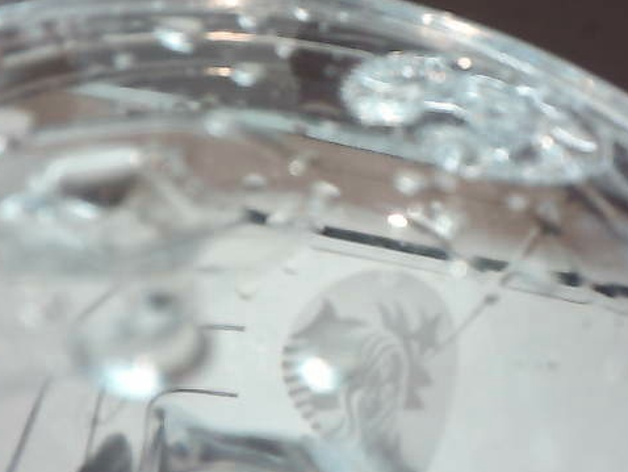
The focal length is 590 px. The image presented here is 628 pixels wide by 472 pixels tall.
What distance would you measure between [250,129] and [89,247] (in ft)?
0.53

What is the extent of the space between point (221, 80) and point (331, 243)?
0.20 meters

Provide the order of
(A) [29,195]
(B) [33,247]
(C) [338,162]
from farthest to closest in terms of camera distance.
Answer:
1. (C) [338,162]
2. (A) [29,195]
3. (B) [33,247]

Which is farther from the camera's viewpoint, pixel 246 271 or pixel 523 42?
pixel 523 42

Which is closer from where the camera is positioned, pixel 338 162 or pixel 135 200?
pixel 135 200

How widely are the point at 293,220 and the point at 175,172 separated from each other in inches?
3.31

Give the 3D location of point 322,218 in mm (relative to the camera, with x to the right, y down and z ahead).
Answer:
(5, -11, 377)

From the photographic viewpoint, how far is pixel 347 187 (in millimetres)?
406

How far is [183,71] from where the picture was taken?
47.9 cm

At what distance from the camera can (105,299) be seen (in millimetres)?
297

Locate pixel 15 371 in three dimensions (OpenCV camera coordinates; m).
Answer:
(-0.127, 0.058, 0.256)

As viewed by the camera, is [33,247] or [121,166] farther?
[121,166]

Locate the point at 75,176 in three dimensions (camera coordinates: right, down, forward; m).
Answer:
(-0.146, -0.036, 0.364)

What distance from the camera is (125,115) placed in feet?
1.38

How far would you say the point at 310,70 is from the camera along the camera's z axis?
50.2 centimetres

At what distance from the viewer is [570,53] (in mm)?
438

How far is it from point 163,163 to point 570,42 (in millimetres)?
303

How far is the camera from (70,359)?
0.27 metres

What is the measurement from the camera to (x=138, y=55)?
1.574 ft

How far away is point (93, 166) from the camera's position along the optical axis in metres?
0.37

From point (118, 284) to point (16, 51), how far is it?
25.8 cm

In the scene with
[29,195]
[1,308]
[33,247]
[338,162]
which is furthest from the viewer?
[338,162]

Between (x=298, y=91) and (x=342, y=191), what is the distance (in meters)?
0.13
